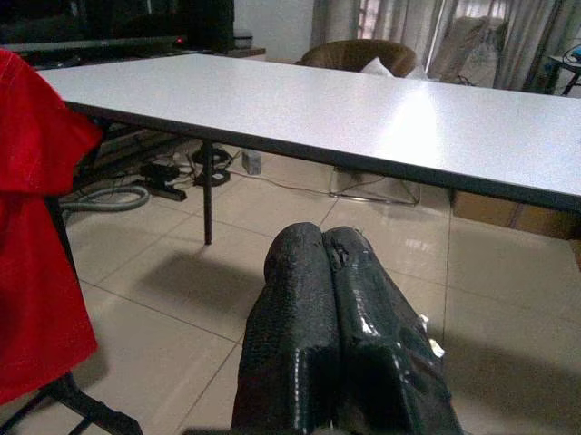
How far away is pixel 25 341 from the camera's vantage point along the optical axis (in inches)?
24.39

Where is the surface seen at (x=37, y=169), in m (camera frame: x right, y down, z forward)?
(-0.373, -0.069, 0.539)

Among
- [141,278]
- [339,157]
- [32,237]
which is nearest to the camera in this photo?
[339,157]

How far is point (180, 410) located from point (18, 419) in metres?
0.333

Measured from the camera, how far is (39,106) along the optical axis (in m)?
0.525

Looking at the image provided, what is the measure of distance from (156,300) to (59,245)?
0.511m

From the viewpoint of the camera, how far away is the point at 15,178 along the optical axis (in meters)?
0.523

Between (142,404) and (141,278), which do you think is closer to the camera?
(142,404)

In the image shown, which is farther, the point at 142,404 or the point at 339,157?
the point at 142,404

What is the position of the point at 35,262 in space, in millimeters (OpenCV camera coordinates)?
(-419, 74, 601)

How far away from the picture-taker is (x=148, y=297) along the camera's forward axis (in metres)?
1.115

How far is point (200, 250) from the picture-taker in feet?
4.347

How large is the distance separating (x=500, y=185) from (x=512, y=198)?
19 mm

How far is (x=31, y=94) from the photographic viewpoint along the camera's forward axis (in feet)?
1.677

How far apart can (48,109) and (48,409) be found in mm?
676

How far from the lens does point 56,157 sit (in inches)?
22.24

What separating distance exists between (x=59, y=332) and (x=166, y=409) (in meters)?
0.313

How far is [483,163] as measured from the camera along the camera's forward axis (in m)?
0.433

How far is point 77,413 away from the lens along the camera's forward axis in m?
0.815

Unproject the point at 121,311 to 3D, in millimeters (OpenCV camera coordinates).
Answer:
(-495, 271, 1064)

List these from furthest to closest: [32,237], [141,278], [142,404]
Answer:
[141,278]
[142,404]
[32,237]

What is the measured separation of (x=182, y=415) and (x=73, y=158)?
59.6 centimetres

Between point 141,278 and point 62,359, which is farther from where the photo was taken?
point 141,278
